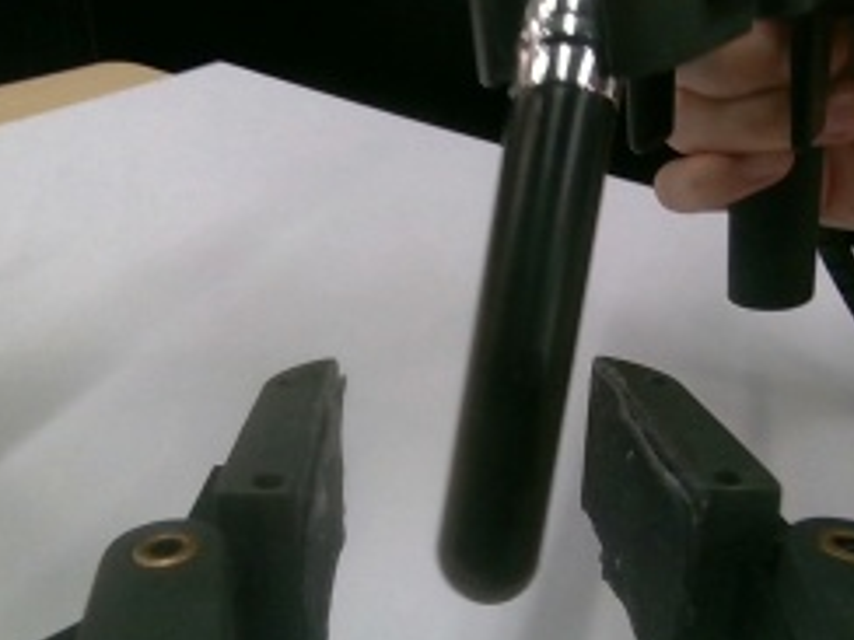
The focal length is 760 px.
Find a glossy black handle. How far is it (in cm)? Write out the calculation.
Position in the image: (558, 134)
Edge pixels: (478, 600), (568, 87)
Size in the image = √((568 - 478)² + (600 - 87)²) = 521 px
Real size ≈ 7.6 cm
Depth = focal length · real size / size in the image = 760 · 7.6 / 521 = 11.1 cm
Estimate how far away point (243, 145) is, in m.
0.47
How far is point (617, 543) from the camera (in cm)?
9.4
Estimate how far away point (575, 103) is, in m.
0.11
